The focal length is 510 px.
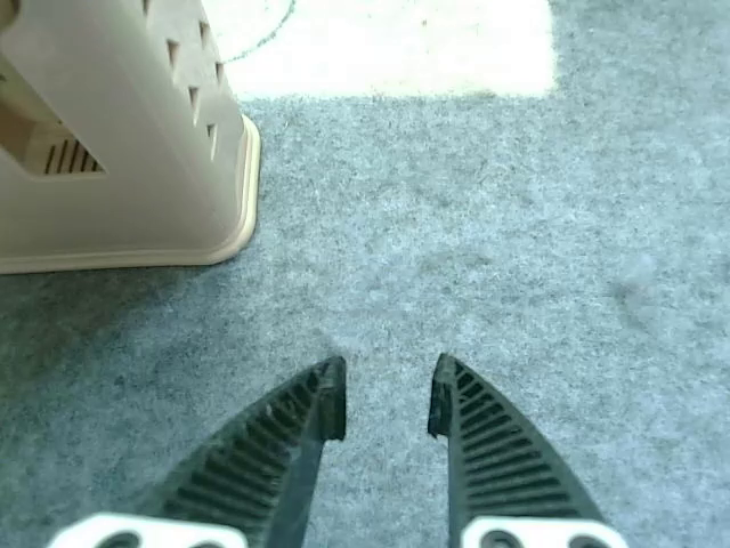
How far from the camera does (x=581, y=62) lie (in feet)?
0.784

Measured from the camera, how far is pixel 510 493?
8.4cm

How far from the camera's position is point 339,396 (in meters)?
0.120

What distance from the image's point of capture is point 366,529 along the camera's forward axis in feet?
0.518

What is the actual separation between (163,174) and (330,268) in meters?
0.069

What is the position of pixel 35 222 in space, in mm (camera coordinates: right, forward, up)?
(-119, 180, 19)

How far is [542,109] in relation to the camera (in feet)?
0.747

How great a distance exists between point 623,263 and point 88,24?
182 millimetres

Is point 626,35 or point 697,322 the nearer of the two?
point 697,322

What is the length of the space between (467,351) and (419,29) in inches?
6.40

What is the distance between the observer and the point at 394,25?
252mm

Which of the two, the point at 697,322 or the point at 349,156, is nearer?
the point at 697,322

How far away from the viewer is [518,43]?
245 millimetres

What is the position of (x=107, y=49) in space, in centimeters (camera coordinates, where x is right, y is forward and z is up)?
(-6.0, 11.4, 5.0)

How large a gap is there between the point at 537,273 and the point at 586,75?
105 millimetres

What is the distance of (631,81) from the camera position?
0.233m

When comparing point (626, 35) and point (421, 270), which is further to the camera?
point (626, 35)

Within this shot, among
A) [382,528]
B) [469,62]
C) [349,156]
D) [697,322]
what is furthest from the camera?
[469,62]

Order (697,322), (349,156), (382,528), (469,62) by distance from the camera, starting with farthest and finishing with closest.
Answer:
(469,62)
(349,156)
(697,322)
(382,528)

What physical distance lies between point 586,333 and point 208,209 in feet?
0.455

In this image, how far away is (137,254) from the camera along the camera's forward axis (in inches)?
7.61

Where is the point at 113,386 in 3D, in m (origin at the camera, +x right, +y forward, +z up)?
(-0.092, 0.178, -0.038)

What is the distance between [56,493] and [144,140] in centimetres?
11.6
